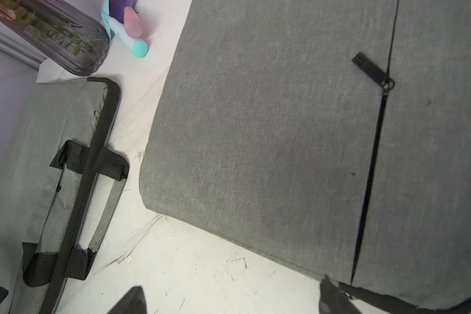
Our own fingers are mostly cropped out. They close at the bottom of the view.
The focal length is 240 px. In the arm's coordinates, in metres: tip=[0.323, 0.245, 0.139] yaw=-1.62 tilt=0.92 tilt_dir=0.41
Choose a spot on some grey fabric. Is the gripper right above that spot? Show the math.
Grey fabric: pixel (255, 161)
Where the gripper would land: (305, 276)
Error right in the image ≈ -0.023 m
Error up in the image ≈ 0.086 m
Image right, in the arm's axes = (cos(yaw), sin(yaw)) = (cos(-1.62), sin(-1.62)) = (-0.049, -0.999)
Image up, in the arm's axes = (-sin(yaw), cos(yaw)) = (0.999, -0.049)
Move = error right × image right + error up × image up = -0.023 × (-0.049, -0.999) + 0.086 × (0.999, -0.049) = (0.087, 0.019) m
New position = tip + move = (0.323, 0.245) + (0.087, 0.019) = (0.410, 0.264) m
Distance to move = √(0.087² + 0.019²) = 0.089 m
Lined up (within 0.02 m)? 0.089 ≥ 0.02, so no
